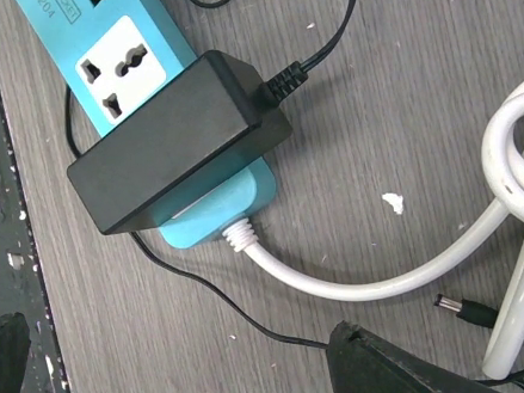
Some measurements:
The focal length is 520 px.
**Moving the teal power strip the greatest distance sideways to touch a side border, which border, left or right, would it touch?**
Right.

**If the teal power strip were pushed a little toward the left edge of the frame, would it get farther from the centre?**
Yes.

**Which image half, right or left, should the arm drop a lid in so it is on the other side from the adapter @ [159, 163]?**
Right.

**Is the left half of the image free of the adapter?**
No.

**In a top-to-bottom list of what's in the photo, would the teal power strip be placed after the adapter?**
No.

